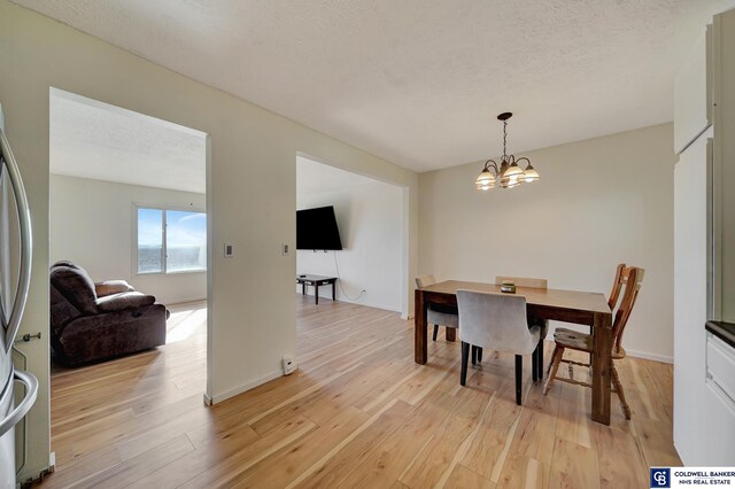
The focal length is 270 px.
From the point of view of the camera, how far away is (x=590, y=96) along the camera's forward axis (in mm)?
2230

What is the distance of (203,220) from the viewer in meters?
6.14

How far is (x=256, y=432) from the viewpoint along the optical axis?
1774 millimetres

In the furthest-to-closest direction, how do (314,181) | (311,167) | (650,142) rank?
1. (314,181)
2. (311,167)
3. (650,142)

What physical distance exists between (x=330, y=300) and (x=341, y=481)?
15.2 feet

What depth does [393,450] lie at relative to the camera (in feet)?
5.30

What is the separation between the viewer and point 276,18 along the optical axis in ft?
4.77

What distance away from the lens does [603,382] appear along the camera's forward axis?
1850 mm

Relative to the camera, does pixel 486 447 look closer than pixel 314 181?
Yes

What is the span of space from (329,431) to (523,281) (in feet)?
8.13

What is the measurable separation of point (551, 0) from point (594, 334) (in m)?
2.05

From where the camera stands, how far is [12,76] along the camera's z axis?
1.34 meters

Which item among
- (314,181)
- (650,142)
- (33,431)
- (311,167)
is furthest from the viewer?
(314,181)

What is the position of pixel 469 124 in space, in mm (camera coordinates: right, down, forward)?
(1031, -1217, 2750)

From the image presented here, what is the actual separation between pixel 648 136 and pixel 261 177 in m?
3.94

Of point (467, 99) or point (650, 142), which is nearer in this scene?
point (467, 99)

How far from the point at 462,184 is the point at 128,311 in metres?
4.60

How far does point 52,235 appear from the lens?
14.6 ft

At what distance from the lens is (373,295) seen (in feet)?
17.5

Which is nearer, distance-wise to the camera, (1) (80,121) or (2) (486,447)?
(2) (486,447)

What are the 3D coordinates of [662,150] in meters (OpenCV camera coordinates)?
(3.03, -0.96, 2.79)

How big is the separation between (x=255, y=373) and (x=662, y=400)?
10.7 ft

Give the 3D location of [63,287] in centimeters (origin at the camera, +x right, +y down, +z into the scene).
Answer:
(-305, 43, 272)
